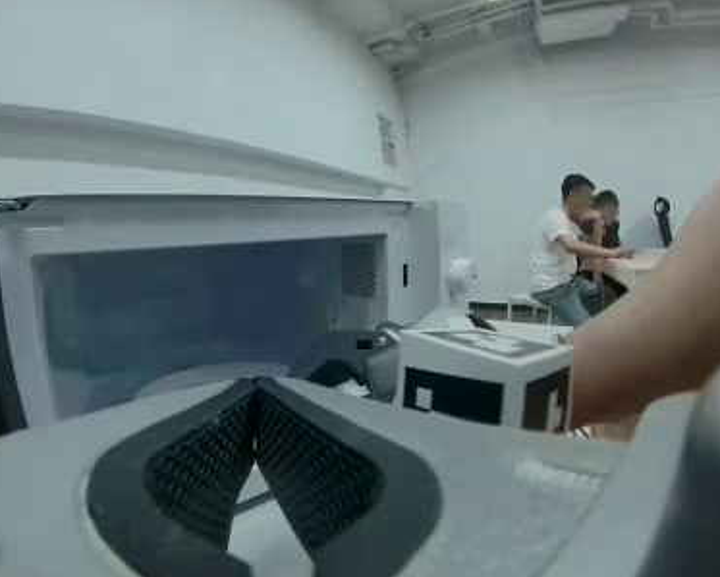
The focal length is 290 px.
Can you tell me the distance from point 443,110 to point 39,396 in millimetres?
4145

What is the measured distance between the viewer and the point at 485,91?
121.95 inches

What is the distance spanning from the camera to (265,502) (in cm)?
22.7

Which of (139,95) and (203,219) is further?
(139,95)

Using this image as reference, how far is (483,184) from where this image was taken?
133.43 inches

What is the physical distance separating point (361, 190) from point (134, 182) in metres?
2.174

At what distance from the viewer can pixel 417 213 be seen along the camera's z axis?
0.306 metres

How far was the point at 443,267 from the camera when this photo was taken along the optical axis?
1.033 feet

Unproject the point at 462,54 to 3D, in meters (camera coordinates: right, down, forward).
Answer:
(1.477, -2.759, 3.049)

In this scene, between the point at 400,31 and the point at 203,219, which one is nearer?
the point at 203,219

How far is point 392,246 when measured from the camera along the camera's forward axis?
0.977 ft

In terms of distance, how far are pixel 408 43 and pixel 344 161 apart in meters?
1.900

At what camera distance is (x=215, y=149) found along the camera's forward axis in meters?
1.299

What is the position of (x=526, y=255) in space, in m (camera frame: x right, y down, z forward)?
(1.577, -0.262, 2.778)

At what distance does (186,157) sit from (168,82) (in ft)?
1.249

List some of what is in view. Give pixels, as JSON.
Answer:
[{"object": "distant table", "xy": [639, 267]}]

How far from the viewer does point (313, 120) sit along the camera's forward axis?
1.850 m

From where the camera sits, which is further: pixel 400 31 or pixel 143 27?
pixel 400 31
